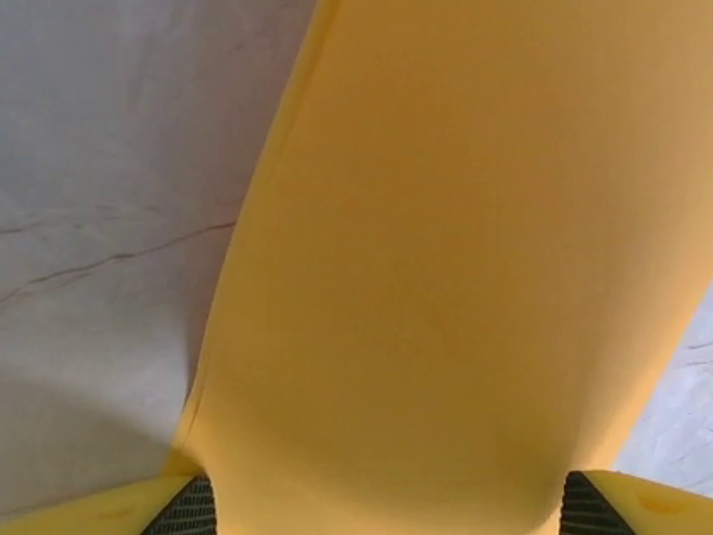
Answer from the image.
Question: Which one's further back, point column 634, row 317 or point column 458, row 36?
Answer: Point column 634, row 317

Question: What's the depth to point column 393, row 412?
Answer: Roughly 9.9 centimetres

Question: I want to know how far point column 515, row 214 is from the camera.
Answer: Roughly 9.0 centimetres

